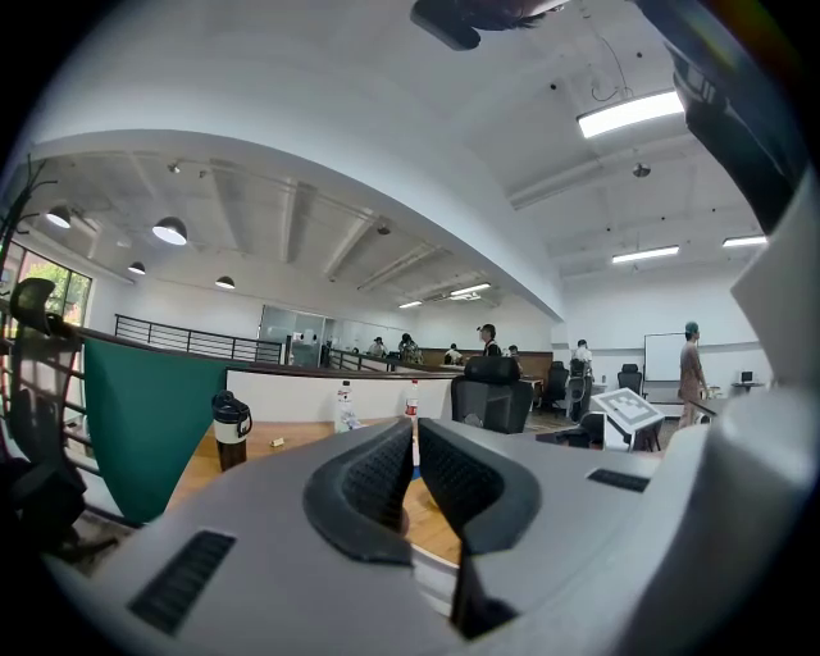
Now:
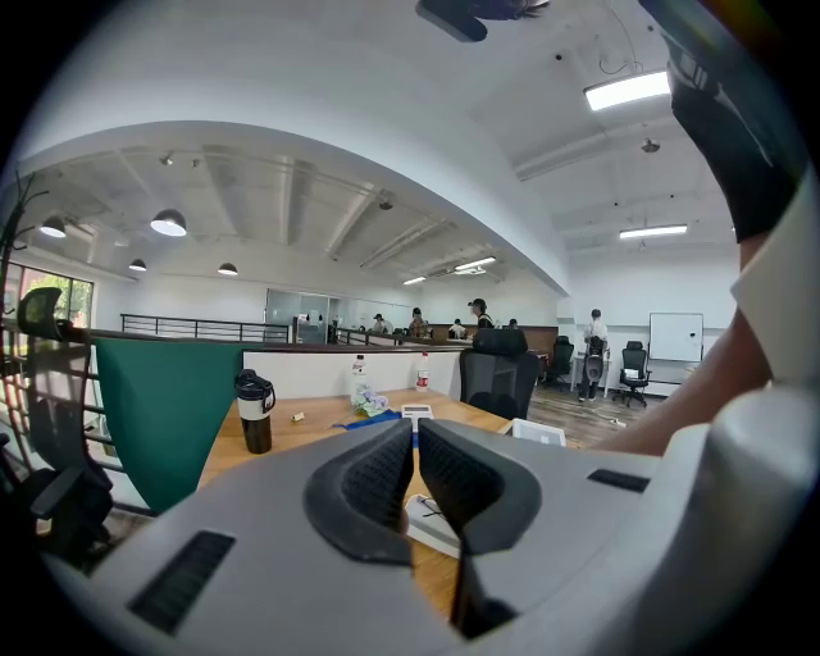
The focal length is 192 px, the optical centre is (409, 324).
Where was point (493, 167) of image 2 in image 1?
[489, 195]
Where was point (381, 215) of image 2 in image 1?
[379, 240]
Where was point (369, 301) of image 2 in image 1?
[365, 323]
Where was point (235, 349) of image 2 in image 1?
[220, 366]
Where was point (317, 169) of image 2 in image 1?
[318, 191]
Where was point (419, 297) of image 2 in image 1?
[415, 321]
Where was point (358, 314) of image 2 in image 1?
[352, 336]
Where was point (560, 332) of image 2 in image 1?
[555, 357]
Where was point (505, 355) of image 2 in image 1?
[498, 383]
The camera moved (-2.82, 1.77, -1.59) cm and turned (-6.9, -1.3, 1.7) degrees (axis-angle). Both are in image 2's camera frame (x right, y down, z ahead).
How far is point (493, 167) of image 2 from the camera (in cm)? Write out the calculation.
In image 1: (489, 195)
Lens distortion: too large to triangulate
Depth by eye ≈ 178.7 cm
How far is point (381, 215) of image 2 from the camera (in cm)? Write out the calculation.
In image 1: (379, 240)
Lens distortion: too large to triangulate
Depth by eye ≈ 366.6 cm
